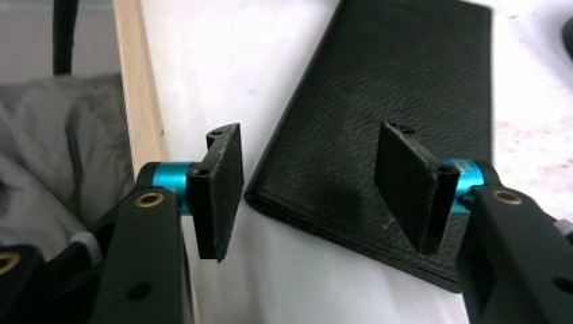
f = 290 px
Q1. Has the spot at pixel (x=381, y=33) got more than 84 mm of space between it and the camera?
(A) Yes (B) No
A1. (A) Yes

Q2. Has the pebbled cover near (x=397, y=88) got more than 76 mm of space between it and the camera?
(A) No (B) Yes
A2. (B) Yes

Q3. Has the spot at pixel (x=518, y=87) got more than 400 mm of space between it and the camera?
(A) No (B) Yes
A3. (A) No

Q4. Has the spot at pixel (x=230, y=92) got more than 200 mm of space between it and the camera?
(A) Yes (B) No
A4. (B) No

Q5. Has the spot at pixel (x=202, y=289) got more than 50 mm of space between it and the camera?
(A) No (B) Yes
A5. (B) Yes

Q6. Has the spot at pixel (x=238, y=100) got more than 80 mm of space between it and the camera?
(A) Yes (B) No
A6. (A) Yes

